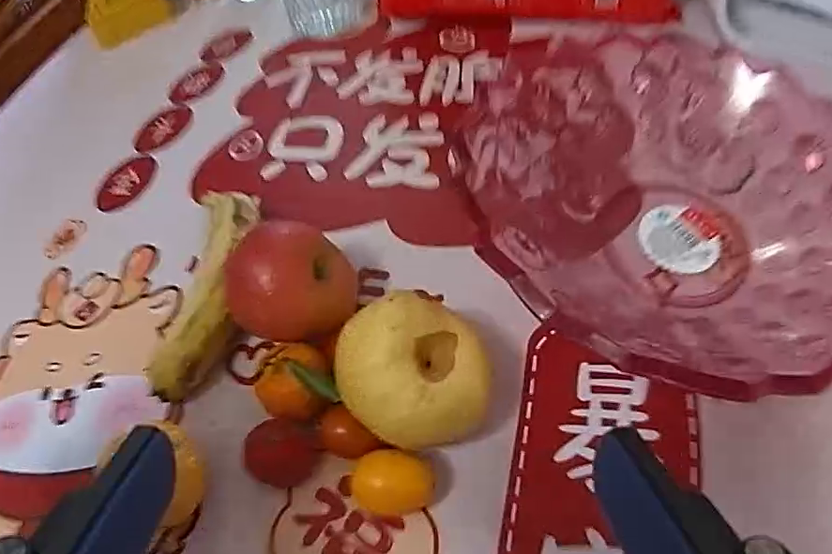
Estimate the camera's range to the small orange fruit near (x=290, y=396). 27.0 cm or so.
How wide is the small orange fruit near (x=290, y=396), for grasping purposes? Close to 4.0 cm.
